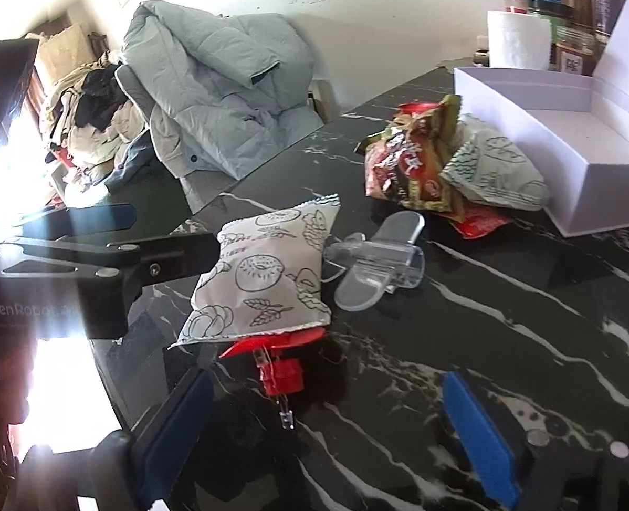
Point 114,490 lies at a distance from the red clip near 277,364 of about 10.0 centimetres.
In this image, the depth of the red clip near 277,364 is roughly 14.3 centimetres.
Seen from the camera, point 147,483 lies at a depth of 5.8 centimetres.
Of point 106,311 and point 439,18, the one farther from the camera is point 439,18.
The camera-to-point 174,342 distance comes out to 19.1 centimetres.
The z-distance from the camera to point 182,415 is 8.3 centimetres.
